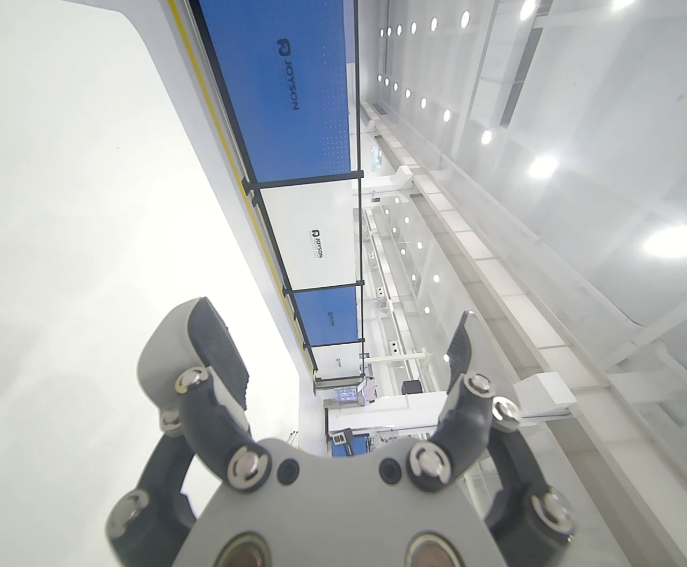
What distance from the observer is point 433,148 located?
522.1 centimetres

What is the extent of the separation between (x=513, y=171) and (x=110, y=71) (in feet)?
15.062

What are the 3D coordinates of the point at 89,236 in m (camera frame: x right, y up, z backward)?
(-0.206, 0.042, -0.201)

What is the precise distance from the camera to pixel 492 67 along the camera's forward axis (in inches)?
137.53

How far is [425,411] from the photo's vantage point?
3414 millimetres

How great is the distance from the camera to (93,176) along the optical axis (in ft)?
0.683

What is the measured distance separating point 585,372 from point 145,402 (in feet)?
13.855

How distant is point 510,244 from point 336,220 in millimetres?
3281

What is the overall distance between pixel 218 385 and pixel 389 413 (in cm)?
391.0

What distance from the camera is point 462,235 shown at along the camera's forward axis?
438.8cm

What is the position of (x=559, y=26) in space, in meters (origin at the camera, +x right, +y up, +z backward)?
(2.463, 2.861, -2.626)

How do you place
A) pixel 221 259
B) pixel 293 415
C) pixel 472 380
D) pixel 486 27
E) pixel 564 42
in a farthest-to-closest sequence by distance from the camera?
1. pixel 486 27
2. pixel 564 42
3. pixel 293 415
4. pixel 221 259
5. pixel 472 380

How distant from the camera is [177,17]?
1409 mm

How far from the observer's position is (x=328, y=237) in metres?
2.125

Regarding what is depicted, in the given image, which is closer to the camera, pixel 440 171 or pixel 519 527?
pixel 519 527

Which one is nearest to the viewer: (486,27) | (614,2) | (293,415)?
(293,415)

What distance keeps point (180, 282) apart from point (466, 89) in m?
5.535

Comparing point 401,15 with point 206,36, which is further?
point 401,15

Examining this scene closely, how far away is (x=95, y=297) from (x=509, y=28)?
5166 millimetres

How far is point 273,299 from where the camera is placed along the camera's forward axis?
234.3cm

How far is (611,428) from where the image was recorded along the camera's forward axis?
96.91 inches

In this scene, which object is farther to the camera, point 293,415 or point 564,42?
point 564,42

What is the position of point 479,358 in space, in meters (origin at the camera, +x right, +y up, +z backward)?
(0.056, -0.028, -0.092)
